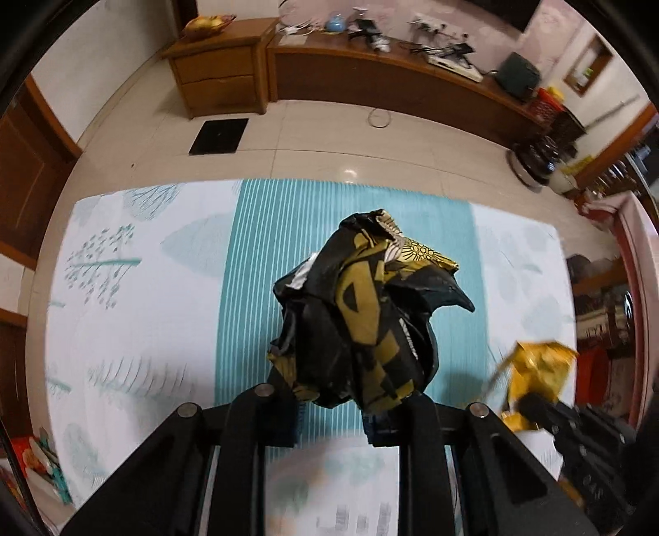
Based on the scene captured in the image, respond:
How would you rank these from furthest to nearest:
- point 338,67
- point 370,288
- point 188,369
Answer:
point 338,67
point 188,369
point 370,288

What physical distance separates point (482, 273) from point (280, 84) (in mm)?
1367

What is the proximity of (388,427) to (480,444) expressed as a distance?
2.9cm

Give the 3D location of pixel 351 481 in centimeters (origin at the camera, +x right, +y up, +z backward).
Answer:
(1.7, -15.4, -14.7)

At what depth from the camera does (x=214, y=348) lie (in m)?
0.166

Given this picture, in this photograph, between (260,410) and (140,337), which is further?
(140,337)

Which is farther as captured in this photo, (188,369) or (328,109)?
(328,109)

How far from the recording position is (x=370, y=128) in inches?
44.38

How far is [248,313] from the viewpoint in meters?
0.176

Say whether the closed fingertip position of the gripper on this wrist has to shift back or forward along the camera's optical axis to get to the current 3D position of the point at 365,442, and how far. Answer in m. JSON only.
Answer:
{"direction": "forward", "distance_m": 0.027}

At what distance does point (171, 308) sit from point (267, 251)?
8.9 centimetres

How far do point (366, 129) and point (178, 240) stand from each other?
1.228 metres

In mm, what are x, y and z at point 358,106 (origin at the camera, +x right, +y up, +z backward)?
(164, 959, -1174)

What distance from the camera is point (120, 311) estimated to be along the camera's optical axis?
163 millimetres

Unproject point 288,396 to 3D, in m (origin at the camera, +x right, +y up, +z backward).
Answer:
(-0.013, -0.040, -0.078)

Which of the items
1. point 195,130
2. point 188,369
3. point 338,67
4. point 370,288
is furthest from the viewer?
point 195,130

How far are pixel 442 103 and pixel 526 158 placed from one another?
2.084ft

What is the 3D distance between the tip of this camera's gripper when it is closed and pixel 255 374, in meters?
0.070

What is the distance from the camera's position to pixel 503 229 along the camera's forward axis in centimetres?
22.2

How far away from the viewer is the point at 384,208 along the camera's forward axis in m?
0.211

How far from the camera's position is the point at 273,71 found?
0.927 metres

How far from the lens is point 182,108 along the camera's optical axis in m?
1.098

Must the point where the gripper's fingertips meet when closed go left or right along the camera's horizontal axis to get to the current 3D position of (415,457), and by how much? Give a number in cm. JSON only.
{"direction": "right", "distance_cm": 2.1}

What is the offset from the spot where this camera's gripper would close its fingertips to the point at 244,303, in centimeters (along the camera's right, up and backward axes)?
(-6.2, 1.7, -4.7)

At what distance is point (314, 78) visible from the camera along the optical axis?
99.2cm

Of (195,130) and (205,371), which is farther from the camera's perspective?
(195,130)

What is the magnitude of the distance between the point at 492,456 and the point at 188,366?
0.189m
